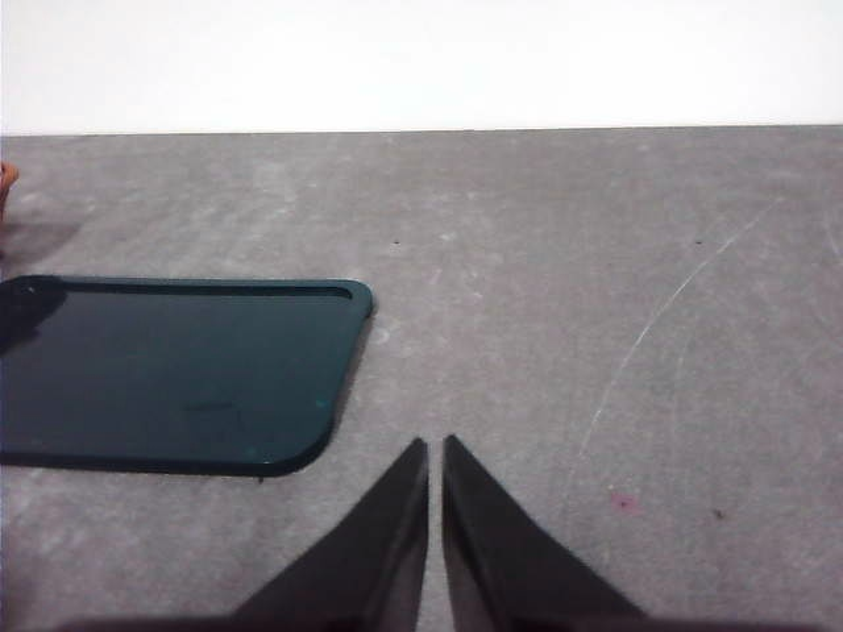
### Tell me whether the dark tray at pixel (157, 375) is left or right of the end effector. Use a full sentence.
To bring the tool in line with the dark tray at pixel (157, 375), nudge it left.

### the depth at the dark tray at pixel (157, 375)? A rough figure will do. Use a full sentence.
The distance between the lens and the dark tray at pixel (157, 375) is 33 cm.

